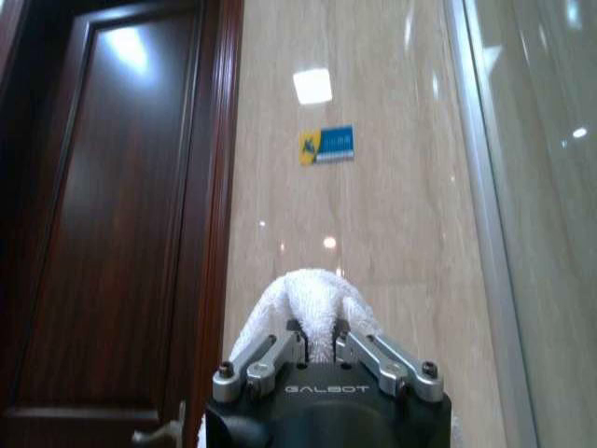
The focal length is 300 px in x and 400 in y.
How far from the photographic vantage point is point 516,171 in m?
0.593

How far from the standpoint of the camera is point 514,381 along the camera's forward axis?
0.491 meters

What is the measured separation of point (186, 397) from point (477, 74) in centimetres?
85.9

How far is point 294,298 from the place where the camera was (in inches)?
8.18

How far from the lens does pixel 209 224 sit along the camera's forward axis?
2.244 feet

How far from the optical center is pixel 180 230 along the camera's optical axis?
0.814 metres

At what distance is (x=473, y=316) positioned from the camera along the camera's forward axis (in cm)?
54.8

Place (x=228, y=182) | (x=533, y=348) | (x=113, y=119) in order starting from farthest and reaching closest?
(x=113, y=119) > (x=228, y=182) > (x=533, y=348)

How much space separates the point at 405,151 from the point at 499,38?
301mm

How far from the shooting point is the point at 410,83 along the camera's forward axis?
0.703 meters

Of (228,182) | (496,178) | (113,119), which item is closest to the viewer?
(496,178)

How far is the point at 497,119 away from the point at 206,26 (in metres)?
0.854

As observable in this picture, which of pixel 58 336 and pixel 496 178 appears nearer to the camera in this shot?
pixel 496 178

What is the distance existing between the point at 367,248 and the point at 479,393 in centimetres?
26.9

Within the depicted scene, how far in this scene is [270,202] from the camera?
68.4cm

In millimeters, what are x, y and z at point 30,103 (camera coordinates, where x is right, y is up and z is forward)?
(-881, 291, 966)

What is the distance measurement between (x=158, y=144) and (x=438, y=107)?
773mm

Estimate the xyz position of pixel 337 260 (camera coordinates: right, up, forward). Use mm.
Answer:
(69, -55, 620)

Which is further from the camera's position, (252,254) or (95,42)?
(95,42)

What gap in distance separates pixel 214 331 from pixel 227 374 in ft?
1.687

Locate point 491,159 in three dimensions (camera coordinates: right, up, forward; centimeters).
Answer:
(36.9, 9.6, 59.5)

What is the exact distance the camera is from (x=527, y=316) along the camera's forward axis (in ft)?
1.662

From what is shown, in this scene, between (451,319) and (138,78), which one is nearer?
(451,319)
